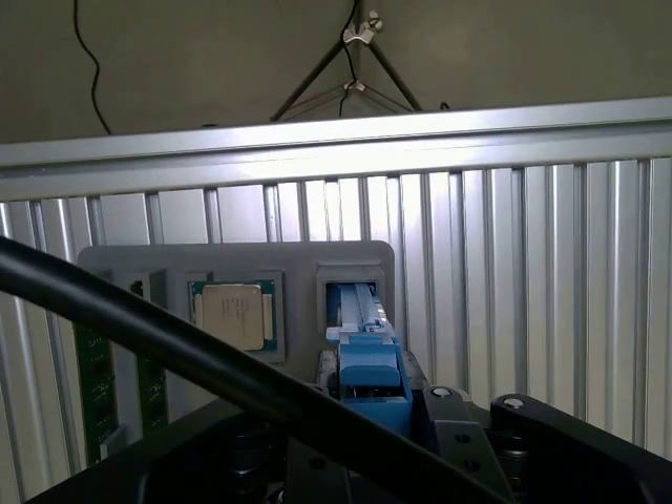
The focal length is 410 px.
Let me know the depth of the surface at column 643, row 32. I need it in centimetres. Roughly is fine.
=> Approximately 105 centimetres.
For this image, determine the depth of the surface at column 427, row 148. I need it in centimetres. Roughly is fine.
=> Approximately 27 centimetres.
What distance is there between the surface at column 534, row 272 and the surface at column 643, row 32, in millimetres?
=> Approximately 1182 millimetres.
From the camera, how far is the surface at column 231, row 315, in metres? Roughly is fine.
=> Approximately 0.25 metres.
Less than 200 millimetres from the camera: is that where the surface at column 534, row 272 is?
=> No.
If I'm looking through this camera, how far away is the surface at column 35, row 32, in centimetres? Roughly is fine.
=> Approximately 106 centimetres.
